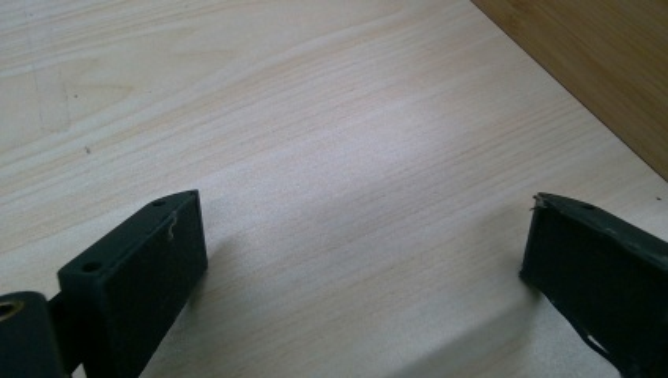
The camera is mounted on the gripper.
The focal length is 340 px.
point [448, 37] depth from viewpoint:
140 millimetres
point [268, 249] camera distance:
99 millimetres
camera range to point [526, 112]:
122 millimetres
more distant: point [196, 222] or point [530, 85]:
point [530, 85]
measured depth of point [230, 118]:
121 millimetres
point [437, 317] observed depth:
90 millimetres
